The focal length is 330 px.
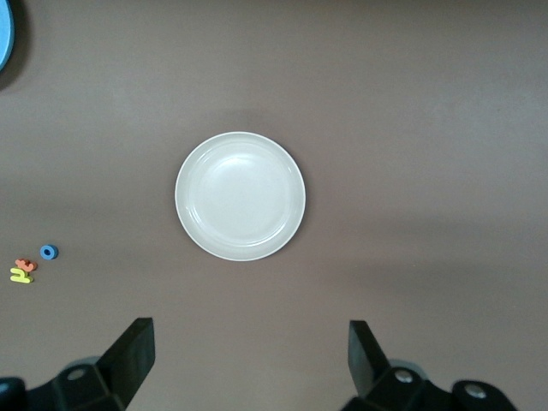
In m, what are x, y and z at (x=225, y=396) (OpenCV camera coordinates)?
(-0.091, 0.340, 0.592)

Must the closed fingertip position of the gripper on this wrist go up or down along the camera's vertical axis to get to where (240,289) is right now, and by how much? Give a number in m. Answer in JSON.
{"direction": "down", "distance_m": 0.079}

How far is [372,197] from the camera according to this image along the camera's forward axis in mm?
517

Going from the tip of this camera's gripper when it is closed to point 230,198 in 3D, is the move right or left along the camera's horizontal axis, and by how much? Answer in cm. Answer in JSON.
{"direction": "left", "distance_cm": 6.1}

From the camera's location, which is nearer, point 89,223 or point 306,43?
point 306,43

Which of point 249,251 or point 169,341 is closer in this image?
point 249,251

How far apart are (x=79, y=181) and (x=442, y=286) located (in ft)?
2.020

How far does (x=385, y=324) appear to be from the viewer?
55.2cm

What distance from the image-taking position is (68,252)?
0.559 metres

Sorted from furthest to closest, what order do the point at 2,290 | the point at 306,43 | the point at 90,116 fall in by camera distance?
the point at 2,290
the point at 90,116
the point at 306,43

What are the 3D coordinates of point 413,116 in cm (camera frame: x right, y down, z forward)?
(20.6, -13.6, 49.3)

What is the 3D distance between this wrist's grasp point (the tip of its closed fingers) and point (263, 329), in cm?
42.8

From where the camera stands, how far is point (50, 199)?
54.4cm

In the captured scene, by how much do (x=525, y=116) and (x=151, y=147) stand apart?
0.568 meters

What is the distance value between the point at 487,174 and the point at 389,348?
32.4cm

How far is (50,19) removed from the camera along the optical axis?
495mm

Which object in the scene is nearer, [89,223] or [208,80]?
[208,80]

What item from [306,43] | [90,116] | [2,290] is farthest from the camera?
[2,290]

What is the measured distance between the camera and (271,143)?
0.491m

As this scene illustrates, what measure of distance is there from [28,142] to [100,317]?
31.5 centimetres

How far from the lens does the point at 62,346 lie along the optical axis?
59.2 centimetres

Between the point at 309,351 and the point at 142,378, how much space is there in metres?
0.482

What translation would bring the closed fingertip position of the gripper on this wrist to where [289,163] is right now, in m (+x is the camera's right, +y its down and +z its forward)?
(0.031, -0.125, 0.332)

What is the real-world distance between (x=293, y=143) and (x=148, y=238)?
0.930ft

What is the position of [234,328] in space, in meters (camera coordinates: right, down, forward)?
(-0.072, 0.209, 0.568)

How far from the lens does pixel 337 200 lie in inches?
20.49

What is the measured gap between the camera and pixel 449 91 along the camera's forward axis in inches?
19.07
